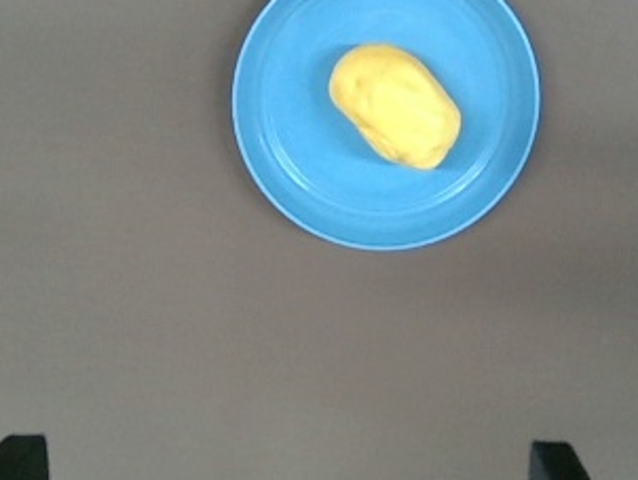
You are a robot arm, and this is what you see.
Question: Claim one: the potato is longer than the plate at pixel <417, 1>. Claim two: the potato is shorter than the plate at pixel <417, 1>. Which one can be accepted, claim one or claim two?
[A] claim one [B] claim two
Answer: B

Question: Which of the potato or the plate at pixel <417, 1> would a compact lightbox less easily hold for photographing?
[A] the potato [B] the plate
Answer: B

